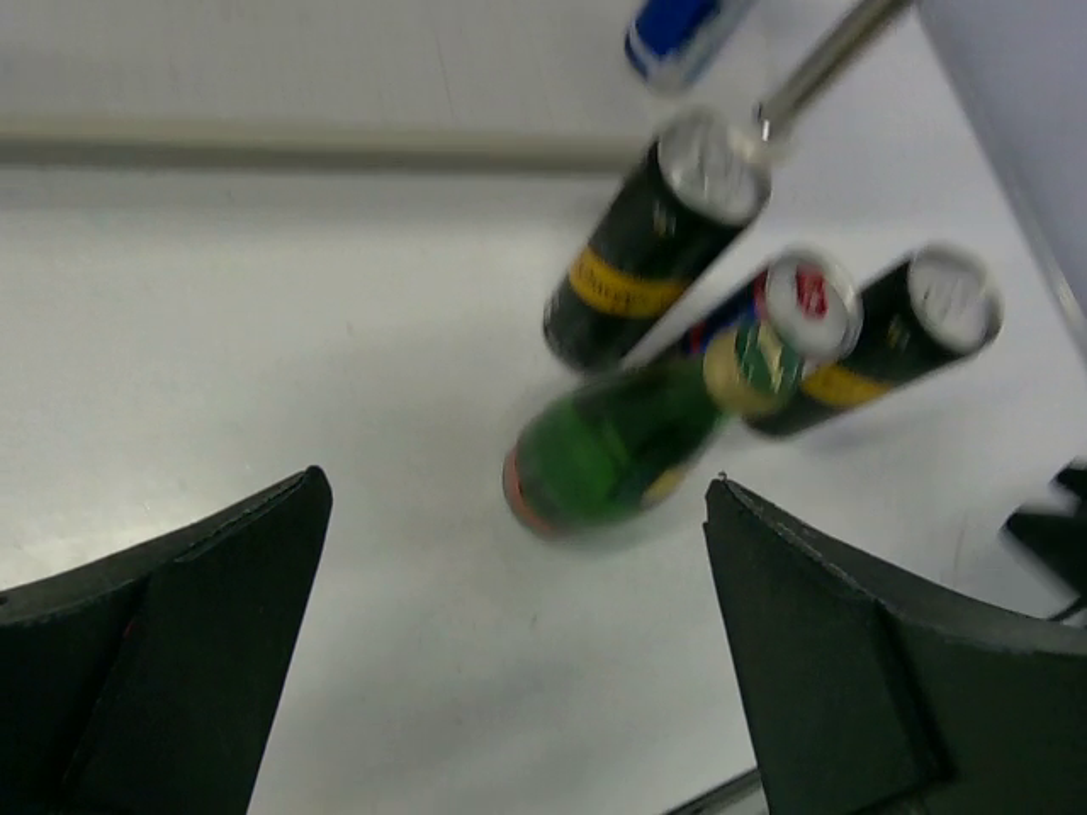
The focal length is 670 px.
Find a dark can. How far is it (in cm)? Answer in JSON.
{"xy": [692, 196], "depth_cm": 26.2}
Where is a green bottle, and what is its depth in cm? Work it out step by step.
Pixel: (613, 445)
Edges: (627, 370), (679, 481)
Apparent span = √((679 − 627)² + (481 − 370)²) = 123 px
Physical span ≈ 4.7 cm
Depth = focal length × physical span / apparent span = 670 × 4.7 / 123 = 25.6 cm
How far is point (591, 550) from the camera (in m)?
0.362
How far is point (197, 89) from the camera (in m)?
0.292
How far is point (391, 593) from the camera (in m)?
0.320
